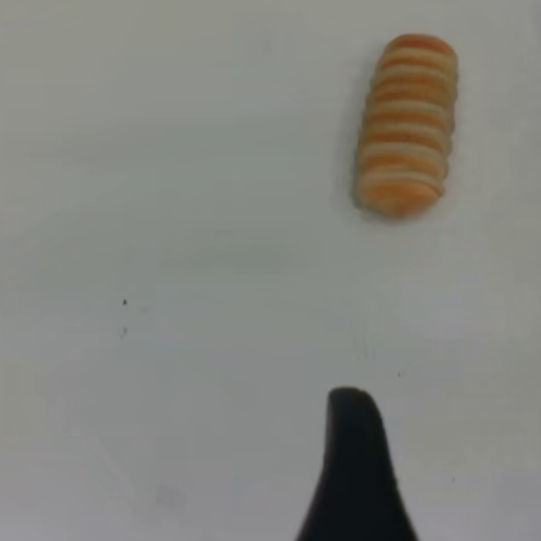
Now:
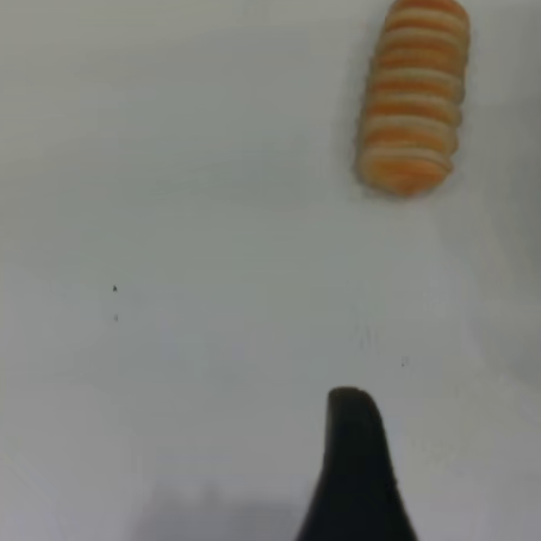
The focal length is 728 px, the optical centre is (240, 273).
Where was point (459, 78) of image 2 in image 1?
[449, 111]
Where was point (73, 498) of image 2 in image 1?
[80, 502]
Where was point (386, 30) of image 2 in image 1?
[381, 68]
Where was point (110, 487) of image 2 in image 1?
[117, 492]
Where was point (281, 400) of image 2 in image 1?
[283, 409]
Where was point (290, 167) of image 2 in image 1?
[292, 192]
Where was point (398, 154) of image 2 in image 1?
[393, 177]
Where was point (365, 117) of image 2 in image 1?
[361, 146]
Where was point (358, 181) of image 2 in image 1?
[356, 205]
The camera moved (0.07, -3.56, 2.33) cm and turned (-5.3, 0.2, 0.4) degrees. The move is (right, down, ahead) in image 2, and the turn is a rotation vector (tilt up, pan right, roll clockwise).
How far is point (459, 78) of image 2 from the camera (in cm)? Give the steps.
In image 1: (449, 111)
Lens distortion: small
Without the rotation = (449, 111) rotated by (5.3, -0.2, -0.4) degrees = (450, 37)
Parallax in y = 37 - 78 = -41 px
Pixels from centre = 37 - 273 = -236 px
Depth = (focal length * move down - pixels from centre * move ahead) / parallax = (728 * (-3.56) - (-236) * 2.33) / (-41) = (-2591.68 - (-549.88)) / (-41) = -2041.8 / (-41) = 49.8 cm
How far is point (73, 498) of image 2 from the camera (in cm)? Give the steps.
In image 1: (80, 502)
Lens distortion: small
Without the rotation = (80, 502) rotated by (5.3, -0.2, -0.4) degrees = (83, 431)
Parallax in y = 431 - 498 = -67 px
Pixels from centre = 431 - 273 = 158 px
Depth = (focal length * move down - pixels from centre * move ahead) / parallax = (728 * (-3.56) - 158 * 2.33) / (-67) = (-2591.68 - 368.14) / (-67) = -2959.82 / (-67) = 44.2 cm
